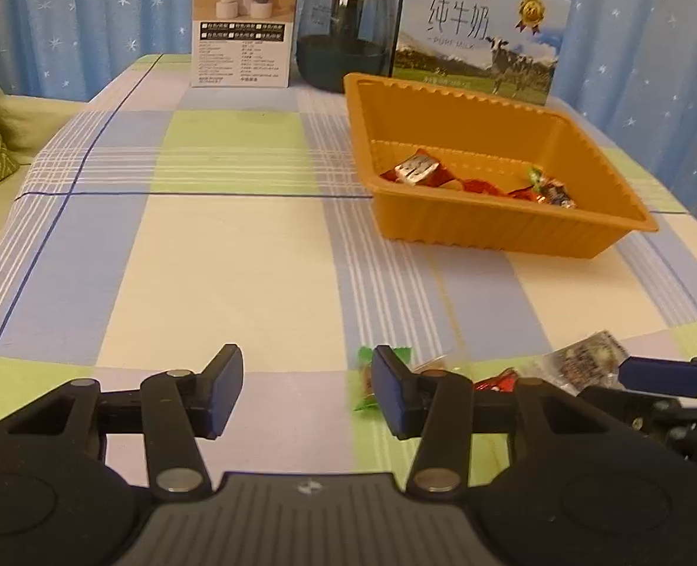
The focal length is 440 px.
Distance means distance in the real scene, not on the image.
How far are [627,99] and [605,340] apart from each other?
789 millimetres

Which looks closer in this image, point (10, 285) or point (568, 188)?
point (10, 285)

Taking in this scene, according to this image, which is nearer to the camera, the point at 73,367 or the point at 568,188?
the point at 73,367

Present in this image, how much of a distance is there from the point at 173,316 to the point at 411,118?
319 millimetres

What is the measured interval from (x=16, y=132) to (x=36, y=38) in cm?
26.6

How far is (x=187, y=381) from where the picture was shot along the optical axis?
0.097m

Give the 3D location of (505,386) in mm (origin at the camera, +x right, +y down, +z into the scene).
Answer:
(91, 61, 240)

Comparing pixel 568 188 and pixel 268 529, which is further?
pixel 568 188

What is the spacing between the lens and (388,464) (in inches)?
8.39

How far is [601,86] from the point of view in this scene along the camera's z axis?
749 mm

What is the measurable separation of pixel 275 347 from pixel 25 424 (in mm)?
190

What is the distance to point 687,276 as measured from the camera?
377 mm

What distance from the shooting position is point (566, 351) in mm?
257

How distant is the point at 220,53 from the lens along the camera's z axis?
49.8 cm

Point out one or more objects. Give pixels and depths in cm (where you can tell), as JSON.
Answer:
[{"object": "dark glass pot", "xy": [341, 30]}, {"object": "green-wrapped candy", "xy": [368, 387]}, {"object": "small white product box", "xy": [242, 28], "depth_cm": 48.1}, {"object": "checked tablecloth", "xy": [214, 275], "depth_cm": 28.8}, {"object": "orange tray", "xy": [497, 234], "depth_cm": 33.2}, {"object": "milk carton", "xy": [480, 30], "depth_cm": 53.2}]

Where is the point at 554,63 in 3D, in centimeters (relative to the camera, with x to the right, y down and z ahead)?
(33.4, -33.5, 57.8)

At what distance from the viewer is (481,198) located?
0.288 m

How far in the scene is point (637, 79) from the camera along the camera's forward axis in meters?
0.727
